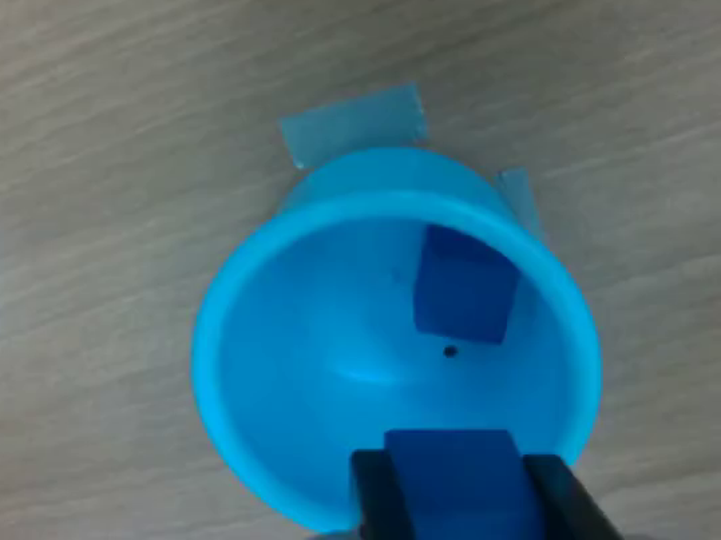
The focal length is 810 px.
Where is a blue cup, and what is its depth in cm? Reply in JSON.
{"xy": [315, 360], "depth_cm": 27.5}
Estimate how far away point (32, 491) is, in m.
0.32
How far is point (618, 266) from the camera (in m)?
0.26
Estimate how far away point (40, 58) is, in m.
0.26
